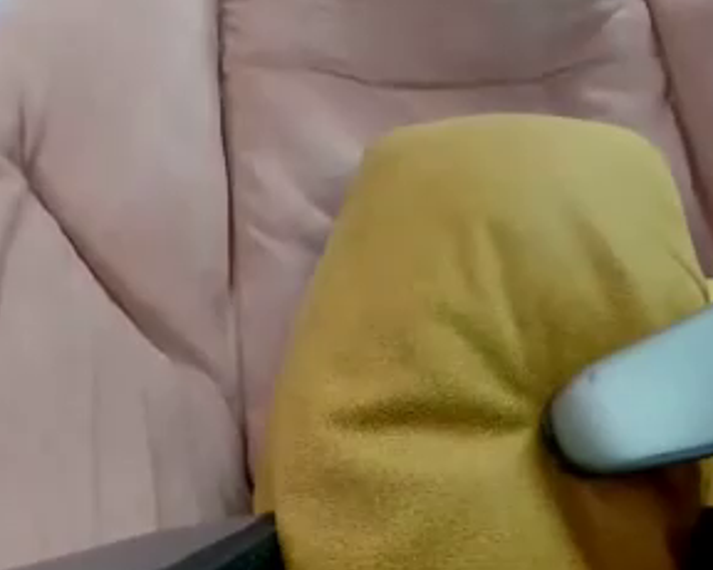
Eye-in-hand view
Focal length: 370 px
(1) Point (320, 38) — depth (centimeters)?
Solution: 24.1 cm
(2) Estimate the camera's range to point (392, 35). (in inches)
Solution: 9.4 in
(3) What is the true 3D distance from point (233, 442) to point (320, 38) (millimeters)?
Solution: 250 mm
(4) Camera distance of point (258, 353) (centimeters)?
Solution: 21.7 cm
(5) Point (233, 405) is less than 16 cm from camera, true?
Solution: No
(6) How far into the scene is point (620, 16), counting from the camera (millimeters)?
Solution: 214 mm
